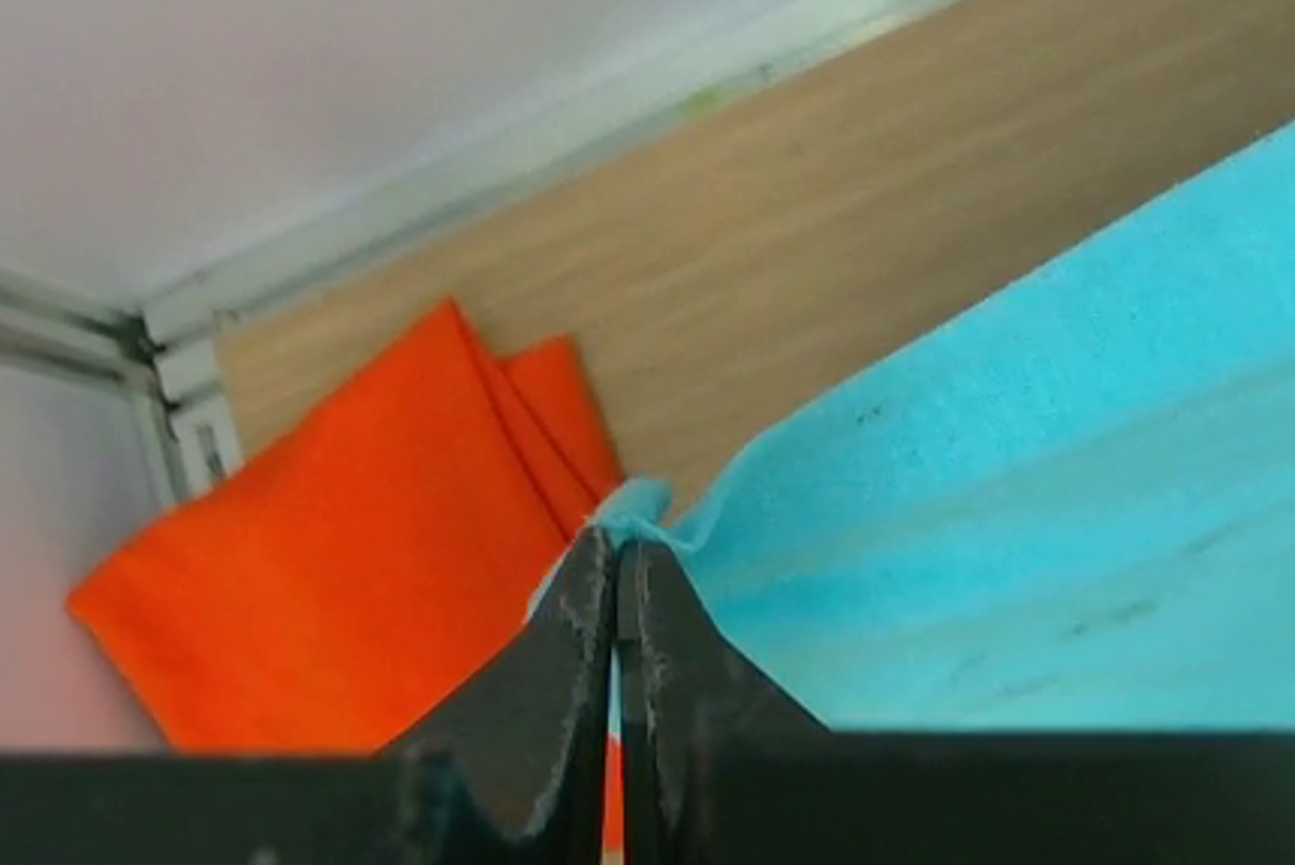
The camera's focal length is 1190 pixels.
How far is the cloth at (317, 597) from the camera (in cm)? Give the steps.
Actual size ~ 23.1 cm
Edges: (157, 719), (589, 391)
Size in the image = sqrt((589 - 157)**2 + (719 - 391)**2) = 542 px
Distance = focal length * actual size / size in the image = 1190 * 23.1 / 542 = 50.7 cm
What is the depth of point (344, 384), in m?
0.493
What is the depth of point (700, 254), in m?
0.480
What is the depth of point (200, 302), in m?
0.559
